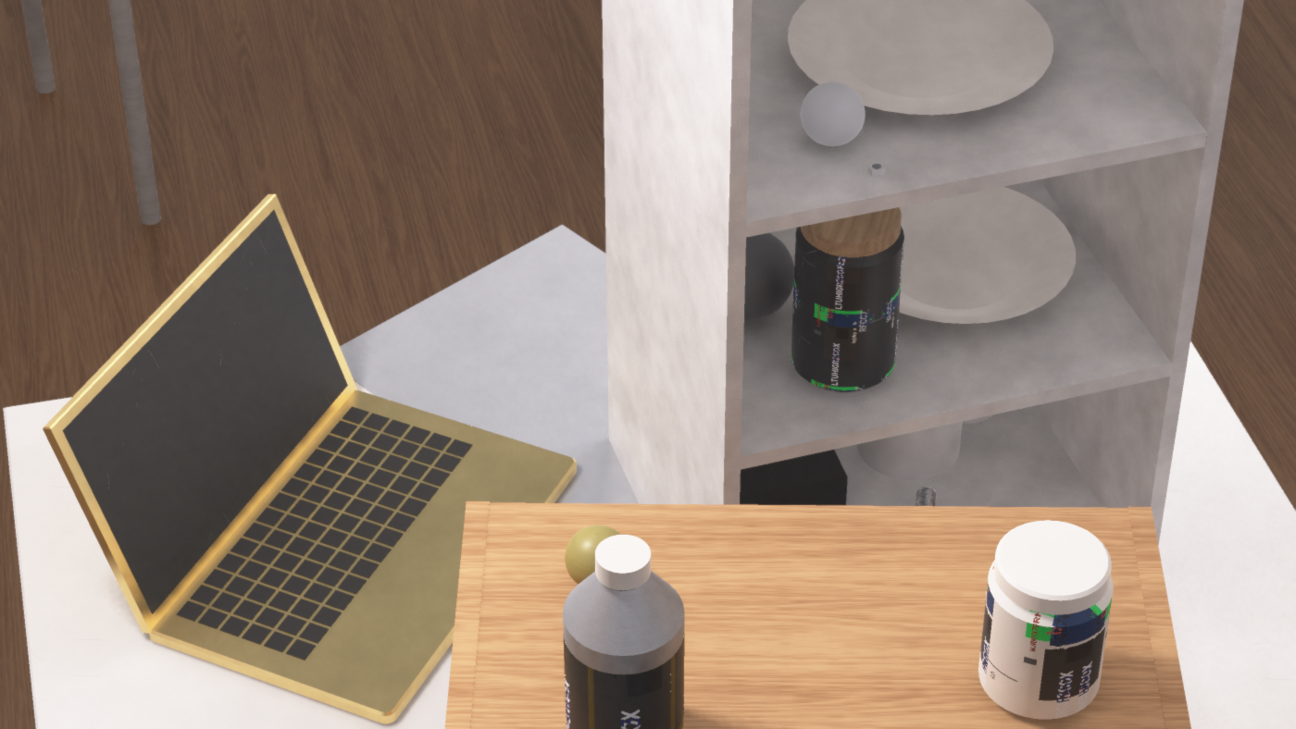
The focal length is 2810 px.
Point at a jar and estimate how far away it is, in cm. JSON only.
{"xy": [847, 300], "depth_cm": 192.5}
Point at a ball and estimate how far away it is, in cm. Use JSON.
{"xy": [832, 114], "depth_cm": 183.9}
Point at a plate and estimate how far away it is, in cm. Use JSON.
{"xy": [982, 257], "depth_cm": 209.9}
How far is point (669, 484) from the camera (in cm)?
209.9
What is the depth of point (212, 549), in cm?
214.9
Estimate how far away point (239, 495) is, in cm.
217.5
